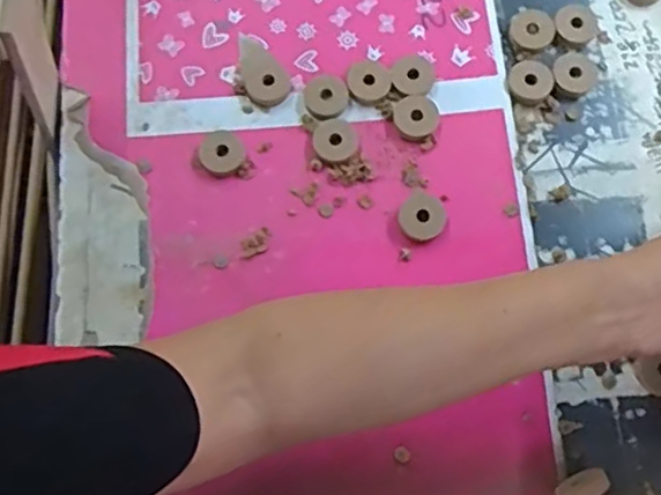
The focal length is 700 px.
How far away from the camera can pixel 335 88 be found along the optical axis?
0.553 meters

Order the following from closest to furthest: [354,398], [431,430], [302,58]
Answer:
[354,398] < [431,430] < [302,58]

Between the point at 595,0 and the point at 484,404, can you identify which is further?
the point at 595,0

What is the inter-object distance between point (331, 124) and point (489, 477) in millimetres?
284

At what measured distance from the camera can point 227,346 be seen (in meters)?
0.366

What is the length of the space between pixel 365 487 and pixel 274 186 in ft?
0.752

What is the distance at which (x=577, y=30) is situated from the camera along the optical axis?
0.567m

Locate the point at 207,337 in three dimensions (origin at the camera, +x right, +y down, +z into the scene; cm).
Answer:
(-6.5, 4.7, 36.9)

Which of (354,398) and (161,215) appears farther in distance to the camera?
(161,215)

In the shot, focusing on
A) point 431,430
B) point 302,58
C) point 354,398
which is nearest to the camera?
point 354,398

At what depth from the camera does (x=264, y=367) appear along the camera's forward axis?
1.196ft

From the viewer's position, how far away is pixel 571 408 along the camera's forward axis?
1.637 ft

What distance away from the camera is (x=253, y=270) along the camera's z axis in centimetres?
52.2

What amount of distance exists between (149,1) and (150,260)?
0.718 ft

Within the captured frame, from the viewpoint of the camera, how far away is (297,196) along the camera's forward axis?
537mm

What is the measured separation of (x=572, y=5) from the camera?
57.2cm

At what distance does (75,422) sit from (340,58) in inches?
14.36

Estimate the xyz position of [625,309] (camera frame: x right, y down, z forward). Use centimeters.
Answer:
(16.6, 3.5, 39.5)

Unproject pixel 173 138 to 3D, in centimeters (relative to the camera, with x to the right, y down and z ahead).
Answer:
(-12.3, -8.6, 55.0)

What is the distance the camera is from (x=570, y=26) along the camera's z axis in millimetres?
567

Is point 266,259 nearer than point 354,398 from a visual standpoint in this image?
No

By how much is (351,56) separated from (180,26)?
0.143m

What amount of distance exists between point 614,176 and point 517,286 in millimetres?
204
